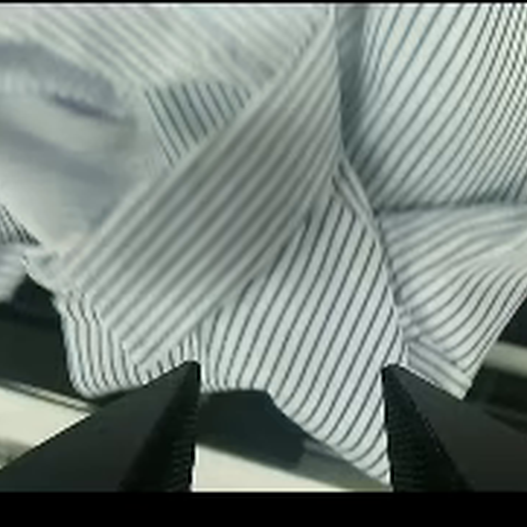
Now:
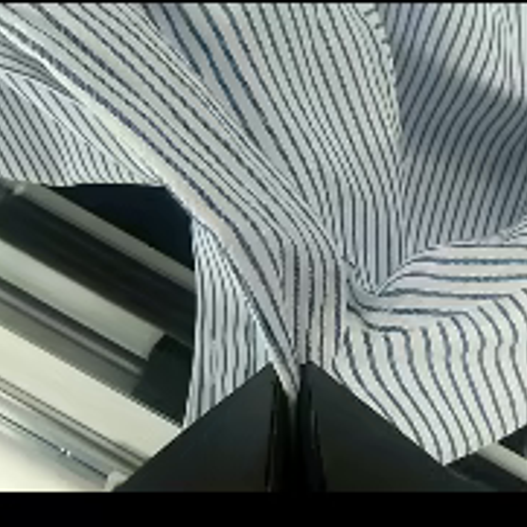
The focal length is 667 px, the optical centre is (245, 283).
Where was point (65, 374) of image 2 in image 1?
out of view
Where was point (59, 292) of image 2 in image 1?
out of view
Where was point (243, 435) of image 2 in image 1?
on the gripper
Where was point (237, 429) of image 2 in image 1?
on the gripper
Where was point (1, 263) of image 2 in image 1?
out of view
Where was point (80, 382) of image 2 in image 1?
out of view
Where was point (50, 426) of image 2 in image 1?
out of view
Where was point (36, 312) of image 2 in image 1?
out of view
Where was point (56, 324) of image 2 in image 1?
out of view
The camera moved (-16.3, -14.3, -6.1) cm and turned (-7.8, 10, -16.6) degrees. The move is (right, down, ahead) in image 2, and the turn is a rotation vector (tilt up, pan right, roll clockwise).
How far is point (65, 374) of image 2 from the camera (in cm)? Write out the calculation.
Same point in image 1: out of view, so can't triangulate
Estimated depth ≈ 38.1 cm
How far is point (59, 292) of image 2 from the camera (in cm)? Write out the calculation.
Same point in image 1: out of view, so can't triangulate
Estimated depth ≈ 36.7 cm
